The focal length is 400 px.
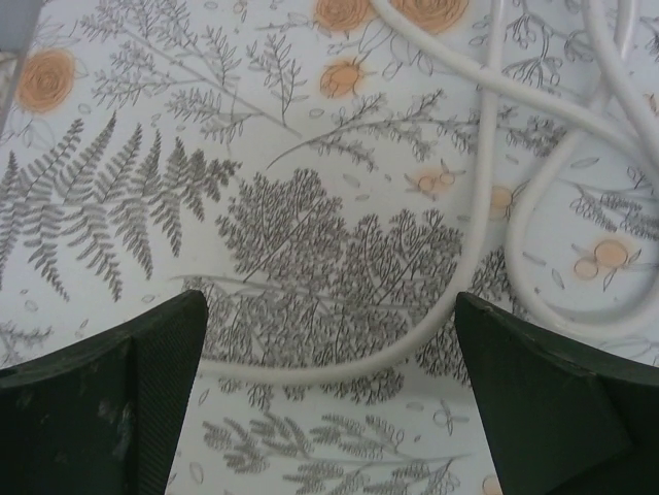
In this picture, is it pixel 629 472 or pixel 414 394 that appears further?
pixel 414 394

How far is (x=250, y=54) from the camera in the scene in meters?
0.21

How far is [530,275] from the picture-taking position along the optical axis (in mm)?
163

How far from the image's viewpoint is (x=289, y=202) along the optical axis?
0.19 m

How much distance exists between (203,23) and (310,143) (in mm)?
98

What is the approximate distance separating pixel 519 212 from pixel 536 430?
99 mm

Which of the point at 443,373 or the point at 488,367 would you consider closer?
the point at 488,367

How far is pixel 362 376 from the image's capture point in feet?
0.55

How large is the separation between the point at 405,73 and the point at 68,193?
0.19 meters

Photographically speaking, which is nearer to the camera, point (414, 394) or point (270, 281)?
point (414, 394)

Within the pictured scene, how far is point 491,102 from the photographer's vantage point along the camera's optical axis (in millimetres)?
177

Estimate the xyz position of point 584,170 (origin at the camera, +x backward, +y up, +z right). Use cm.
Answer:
(-16.6, 3.2, 10.7)

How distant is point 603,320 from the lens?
155mm

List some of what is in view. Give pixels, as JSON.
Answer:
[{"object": "white round cable", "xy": [330, 369]}]

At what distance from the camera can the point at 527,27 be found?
181 millimetres

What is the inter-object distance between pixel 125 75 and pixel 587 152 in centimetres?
23.5

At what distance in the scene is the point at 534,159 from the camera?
0.17m

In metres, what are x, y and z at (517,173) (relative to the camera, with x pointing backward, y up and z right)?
(-0.171, 0.032, 0.082)
